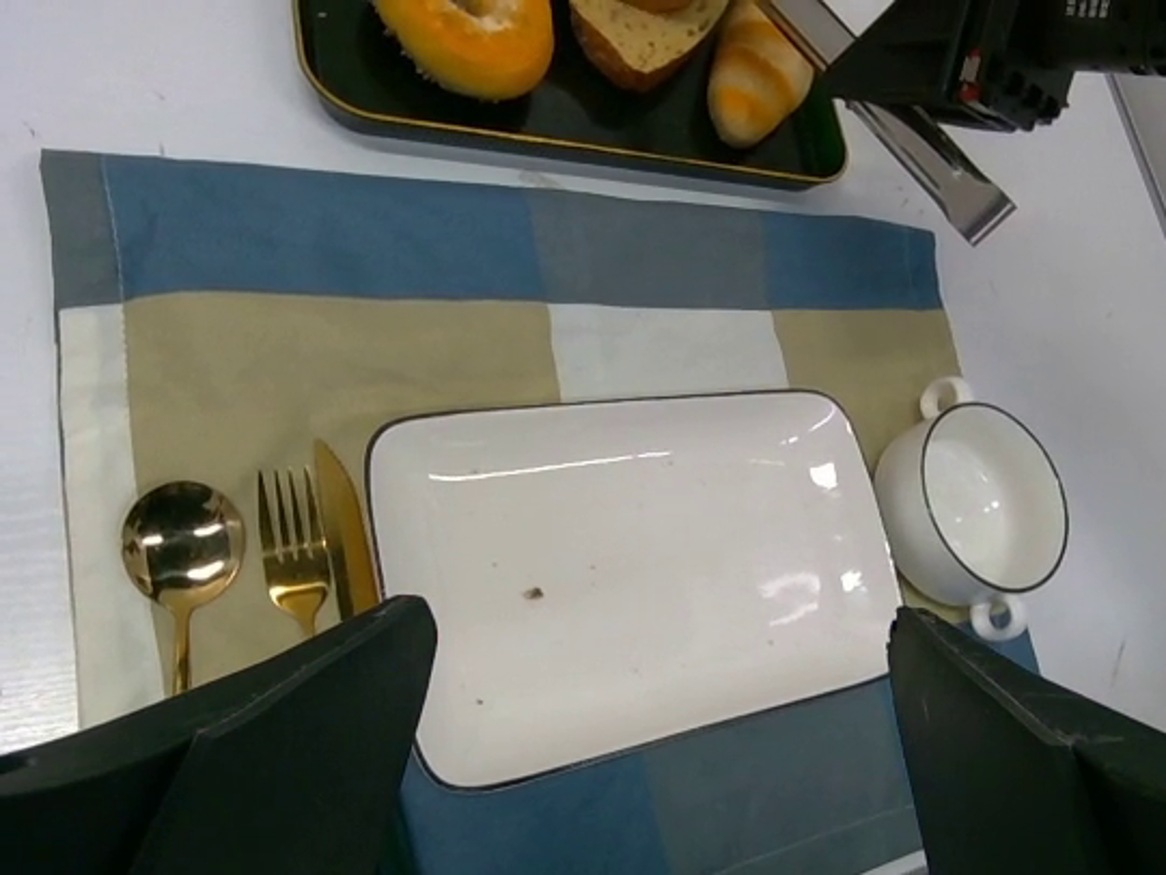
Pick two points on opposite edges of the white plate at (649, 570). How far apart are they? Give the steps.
Actual size: about 15.3 cm
Edges: (600, 404), (672, 733)
Size in the image = sqrt((672 - 600)^2 + (733 - 404)^2) = 337 px
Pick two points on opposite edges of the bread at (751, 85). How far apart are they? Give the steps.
Actual size: about 5.7 cm
Edges: (718, 48), (783, 120)
Size in the image = sqrt((783 - 718)^2 + (120 - 48)^2) = 97 px
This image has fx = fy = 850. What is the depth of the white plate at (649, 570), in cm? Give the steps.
Depth = focal length * actual size / size in the image = 850 * 15.3 / 337 = 38.6 cm
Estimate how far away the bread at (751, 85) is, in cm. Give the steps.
Depth = focal length * actual size / size in the image = 850 * 5.7 / 97 = 49.9 cm
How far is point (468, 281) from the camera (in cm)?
39.5
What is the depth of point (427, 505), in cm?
35.1
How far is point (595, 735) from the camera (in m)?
0.358
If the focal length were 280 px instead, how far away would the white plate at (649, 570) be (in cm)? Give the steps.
Depth = focal length * actual size / size in the image = 280 * 15.3 / 337 = 12.7 cm
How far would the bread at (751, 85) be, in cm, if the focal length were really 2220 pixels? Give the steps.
Depth = focal length * actual size / size in the image = 2220 * 5.7 / 97 = 130.5 cm
